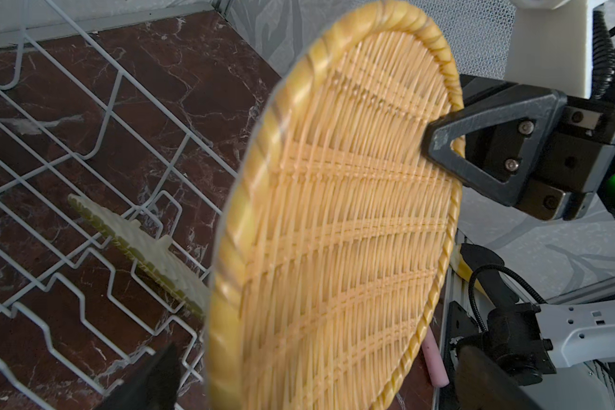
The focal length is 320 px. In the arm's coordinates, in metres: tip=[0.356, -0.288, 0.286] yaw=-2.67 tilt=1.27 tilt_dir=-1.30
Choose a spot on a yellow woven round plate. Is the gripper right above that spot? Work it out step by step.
Yellow woven round plate: at (336, 235)
Where the gripper would land: (286, 380)
Offset right in the image ≈ 0.008 m
Offset up in the image ≈ 0.045 m
Image right, in the arm's axes = (cos(yaw), sin(yaw)) = (cos(-2.67), sin(-2.67)) = (-0.891, -0.454)
Image up, in the arm's axes = (-sin(yaw), cos(yaw)) = (0.454, -0.891)
Move = offset right × image right + offset up × image up = 0.008 × (-0.891, -0.454) + 0.045 × (0.454, -0.891) = (0.013, -0.044) m
Goal = tip + move = (0.356, -0.288) + (0.013, -0.044) = (0.369, -0.332) m
Length of the move = √(0.013² + (-0.044)²) = 0.046 m
Lined up (within 0.02 m)? 0.046 ≥ 0.02, so no
